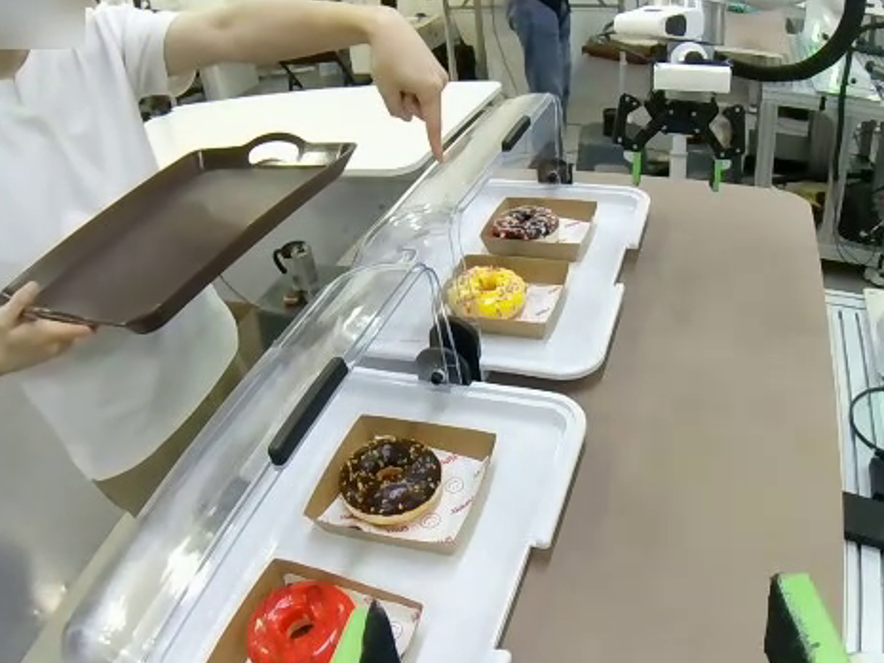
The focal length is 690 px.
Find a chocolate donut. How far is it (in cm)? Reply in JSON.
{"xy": [531, 223], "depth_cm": 95.0}
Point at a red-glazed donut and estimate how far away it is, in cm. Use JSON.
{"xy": [295, 631], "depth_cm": 48.9}
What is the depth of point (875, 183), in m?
2.420
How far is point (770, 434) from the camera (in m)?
0.688
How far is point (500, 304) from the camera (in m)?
0.793
